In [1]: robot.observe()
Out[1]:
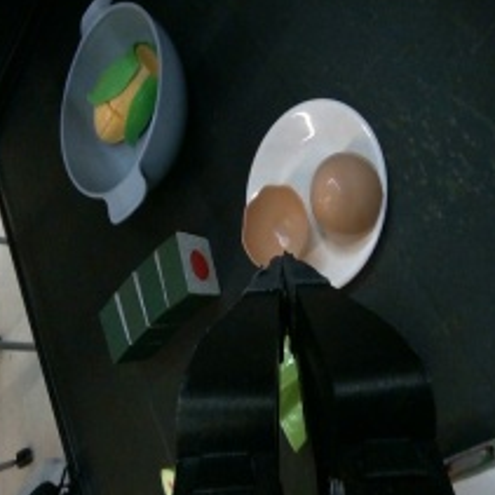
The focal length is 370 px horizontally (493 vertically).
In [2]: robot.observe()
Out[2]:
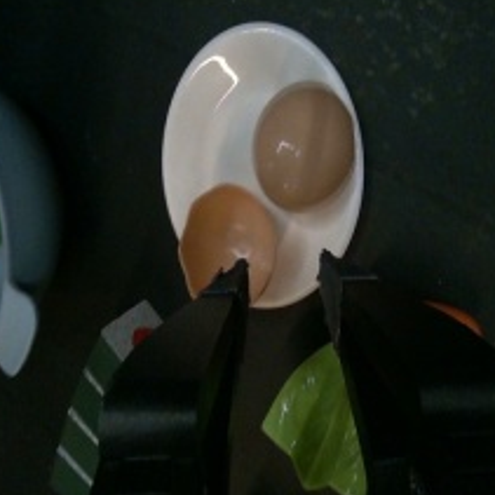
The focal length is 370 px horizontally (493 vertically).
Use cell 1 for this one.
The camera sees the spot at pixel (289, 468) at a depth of 25.4 centimeters.
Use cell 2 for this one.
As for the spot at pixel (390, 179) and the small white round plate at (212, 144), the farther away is the small white round plate at (212, 144).
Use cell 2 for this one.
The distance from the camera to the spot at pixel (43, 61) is 24.7 centimeters.
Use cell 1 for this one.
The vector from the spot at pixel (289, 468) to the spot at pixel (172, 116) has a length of 22.4 centimeters.
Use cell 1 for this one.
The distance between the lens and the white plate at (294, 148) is 27.7 centimeters.
